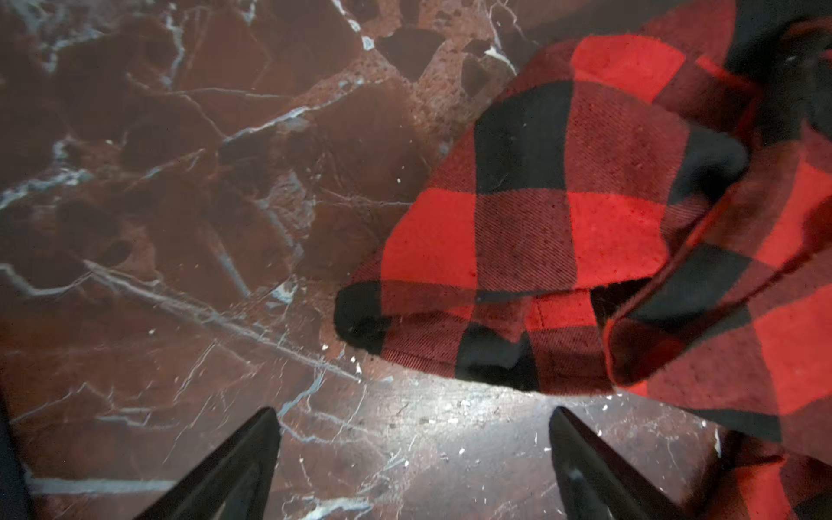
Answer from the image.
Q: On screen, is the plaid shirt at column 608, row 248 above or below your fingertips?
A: Above
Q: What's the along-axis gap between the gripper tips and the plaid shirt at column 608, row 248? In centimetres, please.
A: 5.0 cm
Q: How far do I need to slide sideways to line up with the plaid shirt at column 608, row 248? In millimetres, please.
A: Right by 84 mm
